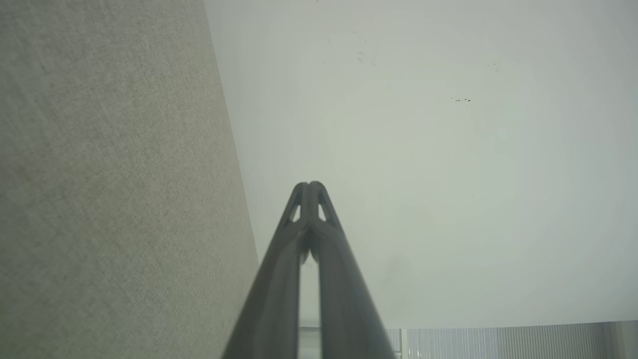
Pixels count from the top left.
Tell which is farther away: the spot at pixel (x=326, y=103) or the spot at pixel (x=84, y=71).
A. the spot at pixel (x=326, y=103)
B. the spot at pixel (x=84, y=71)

A. the spot at pixel (x=326, y=103)

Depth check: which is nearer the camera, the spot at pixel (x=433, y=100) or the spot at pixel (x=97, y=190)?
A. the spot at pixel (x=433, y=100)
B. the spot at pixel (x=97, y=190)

B. the spot at pixel (x=97, y=190)

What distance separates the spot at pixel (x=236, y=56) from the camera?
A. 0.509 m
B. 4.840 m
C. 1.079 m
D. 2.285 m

A. 0.509 m

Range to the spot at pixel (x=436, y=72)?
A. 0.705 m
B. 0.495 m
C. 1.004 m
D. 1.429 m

B. 0.495 m

